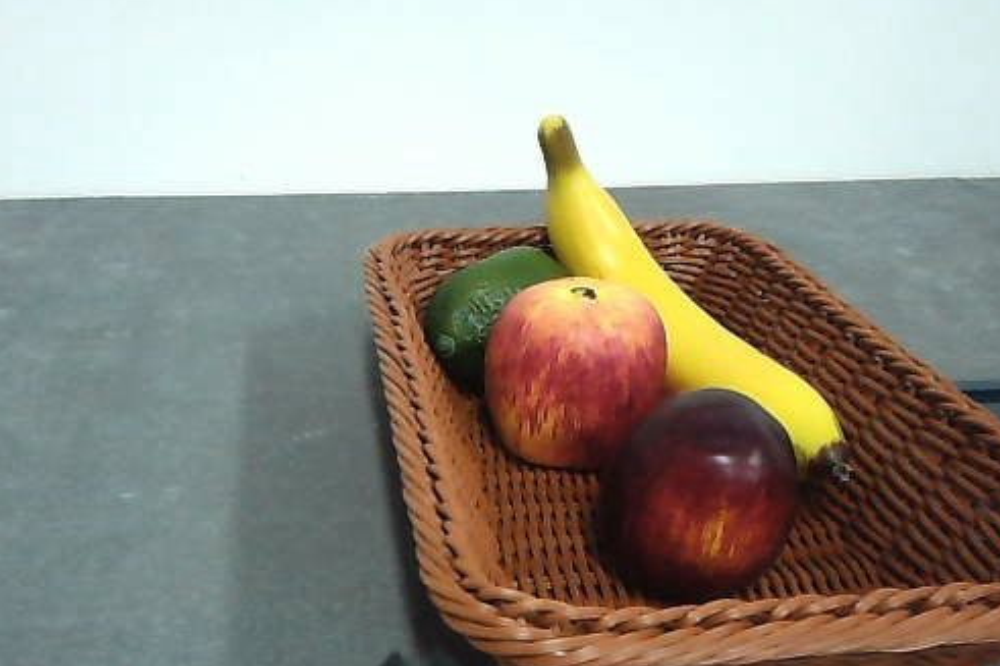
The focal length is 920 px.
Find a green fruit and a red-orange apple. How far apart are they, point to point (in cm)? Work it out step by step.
Green fruit: pixel (465, 308), depth: about 39.8 cm
Red-orange apple: pixel (577, 343), depth: about 33.2 cm
Difference across the image: about 4.4 cm
Depth difference = 39.8 - 33.2 = 6.6 cm
Straight-line distance = sqrt(difference across the image^2 + depth difference^2) = sqrt(4.4^2 + 6.6^2) = 7.9 cm
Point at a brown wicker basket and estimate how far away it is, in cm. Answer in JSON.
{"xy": [962, 528], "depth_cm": 29.4}
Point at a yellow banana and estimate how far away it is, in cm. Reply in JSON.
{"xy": [595, 241], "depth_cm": 41.3}
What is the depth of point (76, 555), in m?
0.336
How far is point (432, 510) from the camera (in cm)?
25.4
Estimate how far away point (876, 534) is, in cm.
32.3
